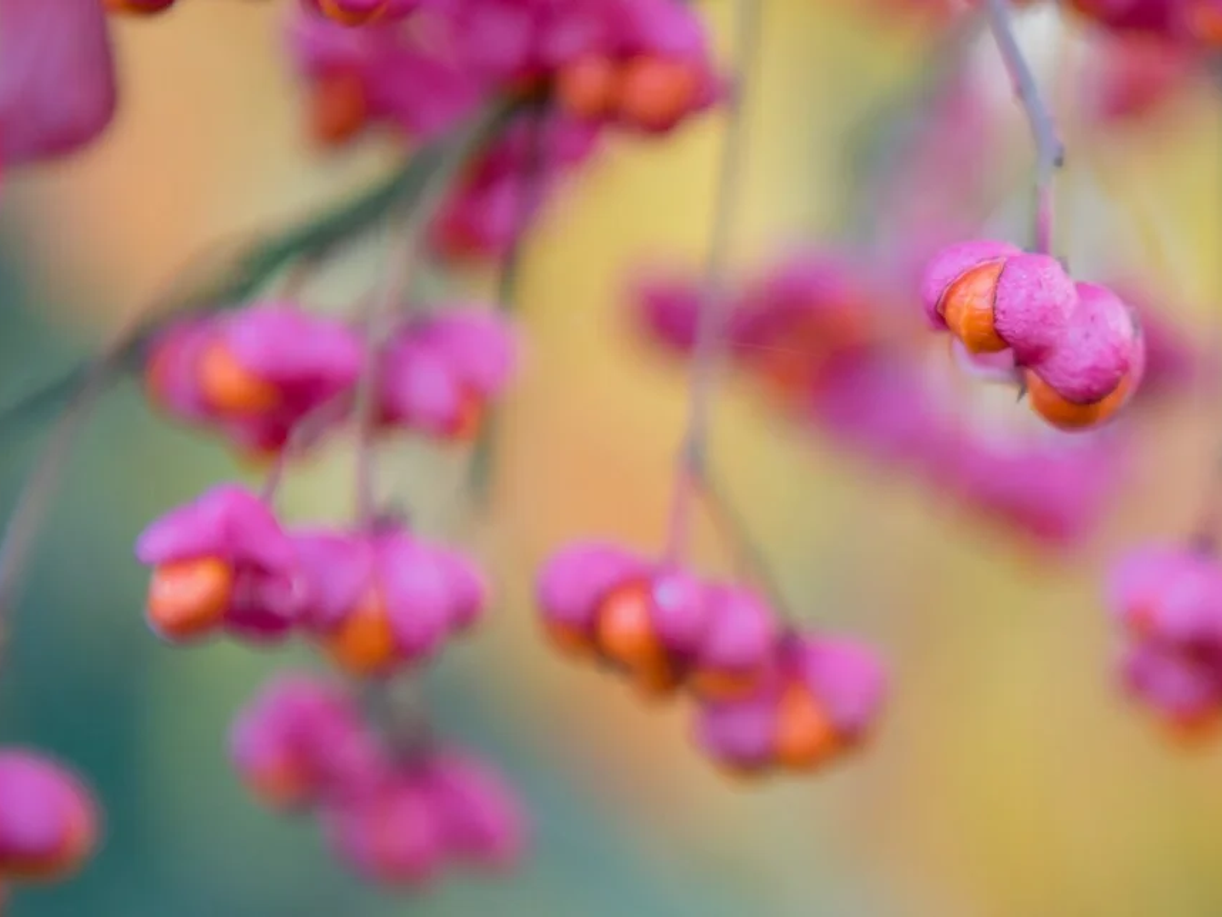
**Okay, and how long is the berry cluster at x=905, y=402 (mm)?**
roughly 43 mm

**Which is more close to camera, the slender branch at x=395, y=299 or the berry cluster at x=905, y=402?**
the slender branch

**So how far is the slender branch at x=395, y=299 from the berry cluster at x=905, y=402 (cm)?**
roughly 8.1 cm

